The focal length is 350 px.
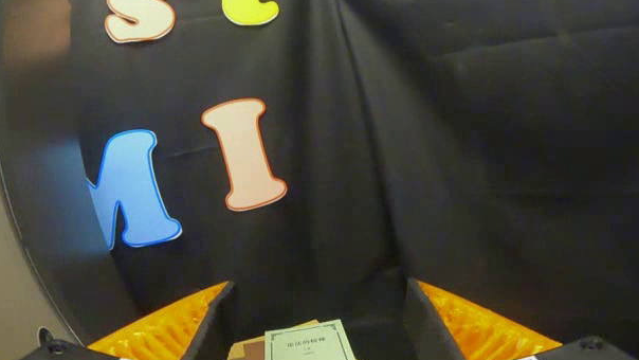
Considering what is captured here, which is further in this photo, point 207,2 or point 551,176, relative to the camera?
point 207,2

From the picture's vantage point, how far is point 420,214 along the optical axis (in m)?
0.840

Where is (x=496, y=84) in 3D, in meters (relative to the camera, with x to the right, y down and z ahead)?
(0.389, -0.228, 0.637)

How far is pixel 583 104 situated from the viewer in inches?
19.91

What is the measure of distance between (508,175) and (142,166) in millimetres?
842

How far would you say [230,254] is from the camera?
0.844m

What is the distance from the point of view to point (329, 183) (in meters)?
0.901

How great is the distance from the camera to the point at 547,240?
638 mm

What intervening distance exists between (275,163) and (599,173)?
0.776 meters

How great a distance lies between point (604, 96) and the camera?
0.465 m

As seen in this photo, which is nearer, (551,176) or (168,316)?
(168,316)

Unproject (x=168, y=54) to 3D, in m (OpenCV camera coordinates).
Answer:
(-0.385, -0.351, 0.738)

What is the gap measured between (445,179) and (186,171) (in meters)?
0.641

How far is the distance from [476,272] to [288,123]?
673 millimetres

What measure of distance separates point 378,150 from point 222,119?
409 millimetres

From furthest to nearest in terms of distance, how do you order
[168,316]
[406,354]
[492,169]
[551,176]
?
[406,354]
[492,169]
[551,176]
[168,316]

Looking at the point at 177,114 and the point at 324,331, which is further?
the point at 177,114

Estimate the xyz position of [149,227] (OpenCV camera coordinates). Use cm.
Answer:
(-40.3, 13.6, 72.8)

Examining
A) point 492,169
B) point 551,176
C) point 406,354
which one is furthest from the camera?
point 406,354

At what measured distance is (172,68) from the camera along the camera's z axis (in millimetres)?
747

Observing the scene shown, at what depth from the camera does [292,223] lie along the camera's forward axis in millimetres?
913

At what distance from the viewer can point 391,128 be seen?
83.3cm

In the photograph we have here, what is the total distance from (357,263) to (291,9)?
33.96 inches
